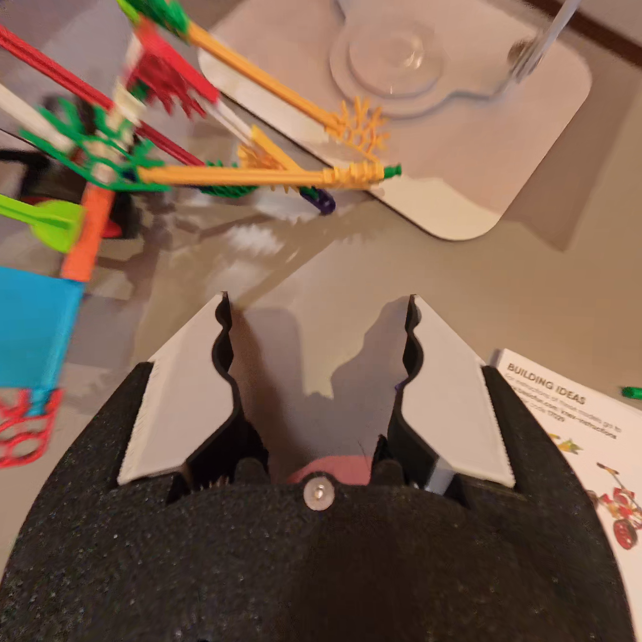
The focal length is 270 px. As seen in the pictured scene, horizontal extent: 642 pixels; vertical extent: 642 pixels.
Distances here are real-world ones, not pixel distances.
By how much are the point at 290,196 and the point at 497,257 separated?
5.09 inches

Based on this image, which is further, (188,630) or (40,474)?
(40,474)

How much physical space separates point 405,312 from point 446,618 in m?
0.127

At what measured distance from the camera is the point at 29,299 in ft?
0.290

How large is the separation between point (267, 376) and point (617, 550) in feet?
0.596

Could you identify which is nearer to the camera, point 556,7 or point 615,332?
point 615,332

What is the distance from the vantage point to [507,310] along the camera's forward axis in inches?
6.00

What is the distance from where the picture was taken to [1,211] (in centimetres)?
8.8

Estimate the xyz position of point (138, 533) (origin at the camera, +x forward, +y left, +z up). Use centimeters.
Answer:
(4.6, 3.1, -3.6)

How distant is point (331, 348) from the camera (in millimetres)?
149

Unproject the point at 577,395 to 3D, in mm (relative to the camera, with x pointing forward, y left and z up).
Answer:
(139, -132, -38)

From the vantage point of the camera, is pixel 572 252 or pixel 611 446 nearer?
pixel 611 446

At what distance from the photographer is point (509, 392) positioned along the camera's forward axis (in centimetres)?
7.8

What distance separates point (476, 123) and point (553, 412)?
6.95 inches

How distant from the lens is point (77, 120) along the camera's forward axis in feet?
0.321

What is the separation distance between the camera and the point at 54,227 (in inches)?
3.60

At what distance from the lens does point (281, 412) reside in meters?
0.143
